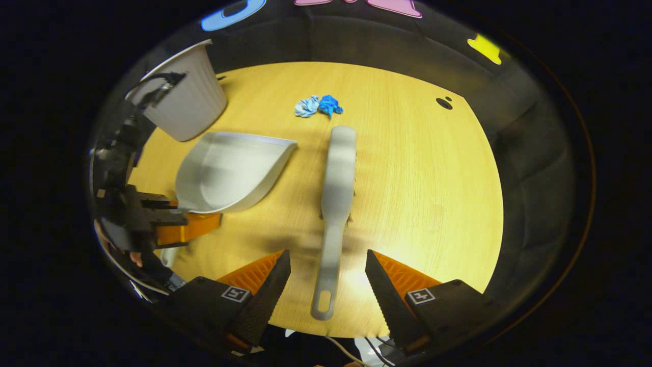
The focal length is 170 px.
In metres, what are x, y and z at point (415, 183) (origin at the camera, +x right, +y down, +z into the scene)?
(0.143, -0.007, 0.235)

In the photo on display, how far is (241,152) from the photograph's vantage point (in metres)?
0.25

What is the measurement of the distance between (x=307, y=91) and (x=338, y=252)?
36.5 centimetres

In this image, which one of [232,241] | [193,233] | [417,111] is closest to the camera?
[193,233]

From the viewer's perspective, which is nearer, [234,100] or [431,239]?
[431,239]

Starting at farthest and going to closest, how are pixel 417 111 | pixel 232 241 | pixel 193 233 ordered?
pixel 417 111, pixel 232 241, pixel 193 233

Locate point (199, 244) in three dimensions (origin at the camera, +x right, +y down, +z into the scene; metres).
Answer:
(-0.216, 0.110, 0.195)

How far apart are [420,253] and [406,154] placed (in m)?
0.19

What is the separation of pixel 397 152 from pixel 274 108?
260 millimetres

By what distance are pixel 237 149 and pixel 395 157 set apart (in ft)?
0.90

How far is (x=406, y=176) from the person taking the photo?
239 mm

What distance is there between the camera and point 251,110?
291 millimetres

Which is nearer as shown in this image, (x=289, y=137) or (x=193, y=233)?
(x=193, y=233)

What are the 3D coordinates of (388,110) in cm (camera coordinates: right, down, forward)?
(12.9, -18.2, 28.9)

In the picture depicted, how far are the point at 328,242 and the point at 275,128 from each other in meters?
0.24

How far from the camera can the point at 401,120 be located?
281 millimetres

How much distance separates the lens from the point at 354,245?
0.20m

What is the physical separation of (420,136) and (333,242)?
275mm

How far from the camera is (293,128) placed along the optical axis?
0.27 meters

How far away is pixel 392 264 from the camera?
0.360 ft

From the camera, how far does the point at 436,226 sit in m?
0.21

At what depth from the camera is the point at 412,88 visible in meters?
0.33

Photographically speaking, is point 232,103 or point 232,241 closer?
point 232,241
